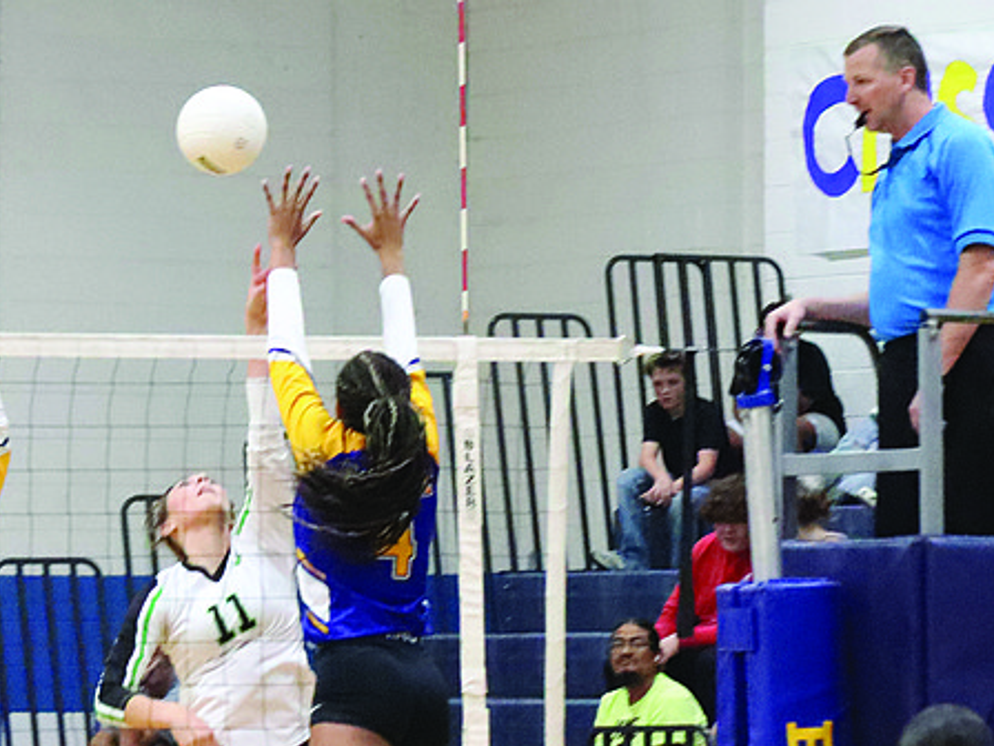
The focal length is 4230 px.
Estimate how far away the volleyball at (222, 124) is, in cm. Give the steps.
Edge pixels: (175, 130), (268, 130)
Real span ≈ 29.9 cm
Span in pixels = 268 - 175 = 93 px
Depth = focal length · real span / span in pixels = 4230 · 29.9 / 93 = 1360.0 cm
